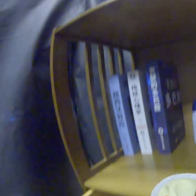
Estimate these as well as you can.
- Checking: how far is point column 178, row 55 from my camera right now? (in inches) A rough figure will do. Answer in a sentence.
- The range from the camera to point column 178, row 55 is 19 inches.
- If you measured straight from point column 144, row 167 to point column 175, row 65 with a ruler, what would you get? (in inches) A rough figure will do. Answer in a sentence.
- Taking depth into account, point column 144, row 167 and point column 175, row 65 are 14 inches apart.
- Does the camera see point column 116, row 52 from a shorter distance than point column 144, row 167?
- no
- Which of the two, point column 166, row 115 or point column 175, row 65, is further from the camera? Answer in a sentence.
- As for point column 166, row 115 and point column 175, row 65, the farther away is point column 175, row 65.
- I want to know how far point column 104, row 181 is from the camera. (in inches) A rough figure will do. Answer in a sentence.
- In camera coordinates, point column 104, row 181 has a depth of 12 inches.
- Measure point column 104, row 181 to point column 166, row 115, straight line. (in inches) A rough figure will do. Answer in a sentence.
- The vector from point column 104, row 181 to point column 166, row 115 has a length of 9 inches.
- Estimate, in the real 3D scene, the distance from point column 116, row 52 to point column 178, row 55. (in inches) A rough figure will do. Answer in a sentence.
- From point column 116, row 52 to point column 178, row 55 it is 8 inches.
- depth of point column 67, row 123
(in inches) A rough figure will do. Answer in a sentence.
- Measured from the camera, point column 67, row 123 is 14 inches away.
